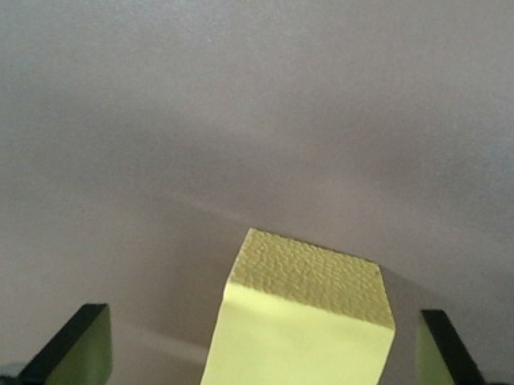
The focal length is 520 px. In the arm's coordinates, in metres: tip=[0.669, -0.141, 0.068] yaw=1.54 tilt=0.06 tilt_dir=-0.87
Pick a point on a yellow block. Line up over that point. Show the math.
Yellow block: pixel (300, 357)
Spot straight below the gripper: (268, 318)
Error right in the picture ≈ 0.010 m
Error up in the picture ≈ -0.014 m
Picture right, in the arm's axes = (cos(yaw), sin(yaw)) = (cos(1.54), sin(1.54)) = (0.031, 1.000)
Picture up, in the arm's axes = (-sin(yaw), cos(yaw)) = (-1.000, 0.031)
Move = error right × picture right + error up × picture up = 0.010 × (0.031, 1.000) + (-0.014) × (-1.000, 0.031) = (0.014, 0.010) m
New position = tip + move = (0.669, -0.141) + (0.014, 0.010) = (0.683, -0.131) m
Length of the move = √(0.014² + 0.010²) = 0.017 m
Lined up already (within 0.02 m)? 0.017 < 0.02, so yes
